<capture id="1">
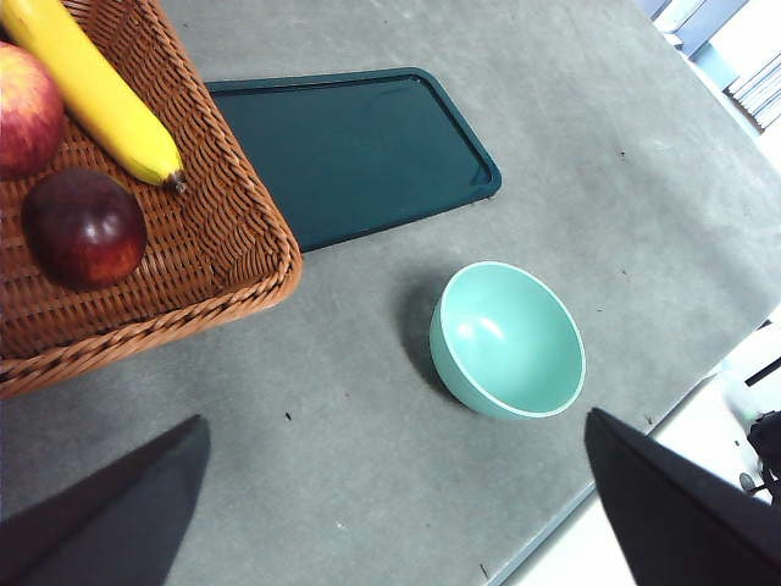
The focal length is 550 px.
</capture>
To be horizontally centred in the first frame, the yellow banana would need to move right.
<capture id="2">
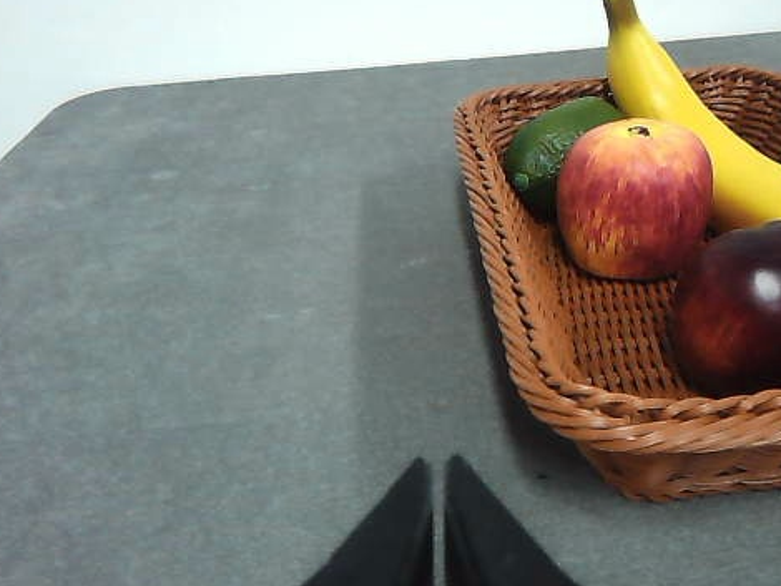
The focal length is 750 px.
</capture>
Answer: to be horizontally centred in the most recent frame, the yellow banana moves left.
